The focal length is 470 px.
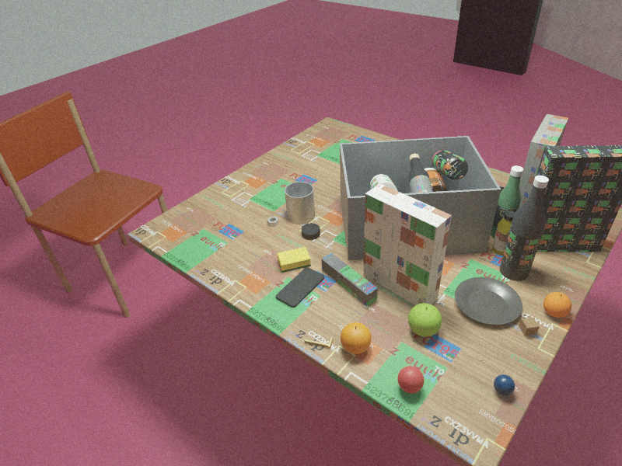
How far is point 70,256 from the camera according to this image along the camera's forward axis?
2.493 m

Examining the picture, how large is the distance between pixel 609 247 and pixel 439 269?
22.88 inches

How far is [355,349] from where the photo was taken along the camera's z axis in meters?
1.079

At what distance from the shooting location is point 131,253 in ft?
8.159

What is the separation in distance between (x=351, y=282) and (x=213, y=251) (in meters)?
0.454

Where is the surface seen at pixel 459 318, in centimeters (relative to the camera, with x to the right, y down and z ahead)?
(37.4, 21.4, 118.3)

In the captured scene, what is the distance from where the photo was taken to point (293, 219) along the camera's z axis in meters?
1.510

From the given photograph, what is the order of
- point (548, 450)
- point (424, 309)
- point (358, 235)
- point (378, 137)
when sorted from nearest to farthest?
1. point (424, 309)
2. point (358, 235)
3. point (548, 450)
4. point (378, 137)

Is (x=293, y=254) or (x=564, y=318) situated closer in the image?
(x=564, y=318)

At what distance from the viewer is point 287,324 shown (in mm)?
1197

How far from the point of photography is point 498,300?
1217 millimetres

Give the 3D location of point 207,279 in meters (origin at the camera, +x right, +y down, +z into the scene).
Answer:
(-0.296, 0.132, 1.341)

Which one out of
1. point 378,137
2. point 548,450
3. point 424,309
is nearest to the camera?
point 424,309

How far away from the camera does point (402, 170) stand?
1.526 meters

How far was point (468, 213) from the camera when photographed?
127.4cm

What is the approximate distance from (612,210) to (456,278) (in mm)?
445

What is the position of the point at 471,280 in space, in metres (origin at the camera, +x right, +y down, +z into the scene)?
(0.430, 0.128, 1.261)

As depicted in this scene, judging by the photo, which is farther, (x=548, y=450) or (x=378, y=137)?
(x=378, y=137)

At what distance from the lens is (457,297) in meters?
1.218

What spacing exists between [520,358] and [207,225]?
0.987 meters

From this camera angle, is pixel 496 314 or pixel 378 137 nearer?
pixel 496 314

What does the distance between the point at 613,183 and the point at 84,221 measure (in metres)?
1.864

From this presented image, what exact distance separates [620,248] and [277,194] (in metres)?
1.778
